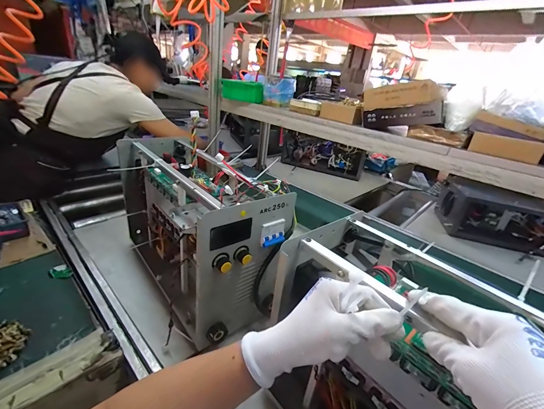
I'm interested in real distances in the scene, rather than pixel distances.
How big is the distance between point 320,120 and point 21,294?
92.9 cm

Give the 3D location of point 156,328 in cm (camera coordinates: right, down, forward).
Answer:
(-27.3, 29.2, 62.8)

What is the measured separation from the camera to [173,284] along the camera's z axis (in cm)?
64.4

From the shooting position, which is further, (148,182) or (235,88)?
(235,88)

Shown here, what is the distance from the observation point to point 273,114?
1.030 metres

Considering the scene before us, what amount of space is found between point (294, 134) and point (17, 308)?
1628 mm

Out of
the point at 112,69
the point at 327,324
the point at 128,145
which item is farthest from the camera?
the point at 112,69

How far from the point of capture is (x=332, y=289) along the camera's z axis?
10.40 inches

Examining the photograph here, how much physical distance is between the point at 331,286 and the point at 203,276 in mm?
260

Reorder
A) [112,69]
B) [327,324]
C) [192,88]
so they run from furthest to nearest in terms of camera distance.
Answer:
[192,88], [112,69], [327,324]

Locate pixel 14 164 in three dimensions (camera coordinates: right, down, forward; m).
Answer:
(-0.932, -0.143, 0.964)

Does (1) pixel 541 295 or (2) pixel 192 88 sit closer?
(1) pixel 541 295

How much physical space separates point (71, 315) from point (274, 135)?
5.559ft

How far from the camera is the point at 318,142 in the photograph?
174.6 cm

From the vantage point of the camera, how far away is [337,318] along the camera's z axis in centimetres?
24.7

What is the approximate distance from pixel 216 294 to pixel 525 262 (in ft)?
3.709

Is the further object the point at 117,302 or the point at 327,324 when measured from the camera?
the point at 117,302

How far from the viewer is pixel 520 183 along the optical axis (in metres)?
0.577

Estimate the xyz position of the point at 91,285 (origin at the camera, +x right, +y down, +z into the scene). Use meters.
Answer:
(-0.447, 0.201, 0.662)

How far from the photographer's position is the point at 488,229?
1.124 metres

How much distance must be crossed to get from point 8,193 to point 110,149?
0.396m

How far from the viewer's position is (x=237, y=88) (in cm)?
111.1

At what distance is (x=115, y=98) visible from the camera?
108.1 cm
